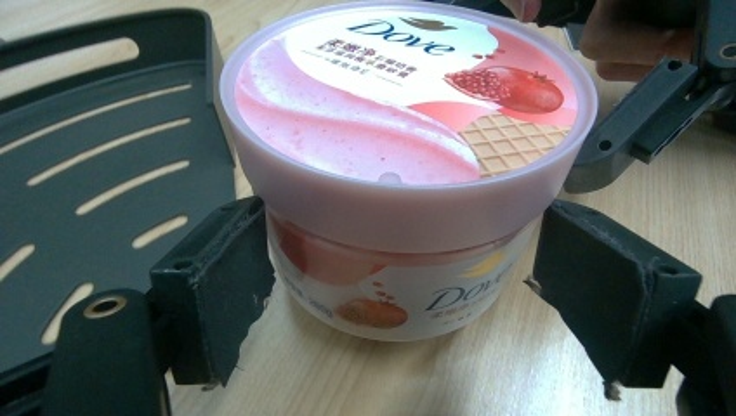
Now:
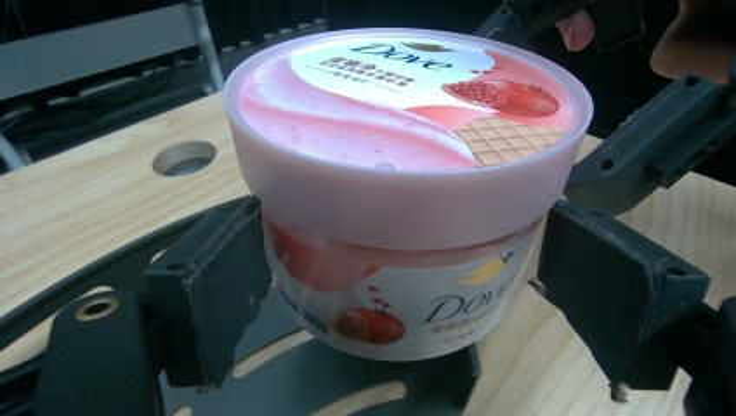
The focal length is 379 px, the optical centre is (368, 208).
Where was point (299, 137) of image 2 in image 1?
moved
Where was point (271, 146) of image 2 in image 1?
moved
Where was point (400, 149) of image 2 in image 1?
moved
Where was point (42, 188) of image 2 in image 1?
out of view
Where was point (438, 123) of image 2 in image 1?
moved
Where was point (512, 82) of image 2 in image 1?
moved
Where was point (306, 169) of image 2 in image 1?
moved
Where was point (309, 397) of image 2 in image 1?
[100, 186]
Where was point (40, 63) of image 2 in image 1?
out of view
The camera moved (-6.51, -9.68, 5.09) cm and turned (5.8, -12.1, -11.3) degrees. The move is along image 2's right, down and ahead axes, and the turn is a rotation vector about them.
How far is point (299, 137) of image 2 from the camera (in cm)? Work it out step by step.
Same point in image 1: it moved, so can't triangulate
Estimated depth ≈ 7.2 cm
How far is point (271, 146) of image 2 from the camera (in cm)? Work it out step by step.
Same point in image 1: it moved, so can't triangulate
Estimated depth ≈ 7.1 cm
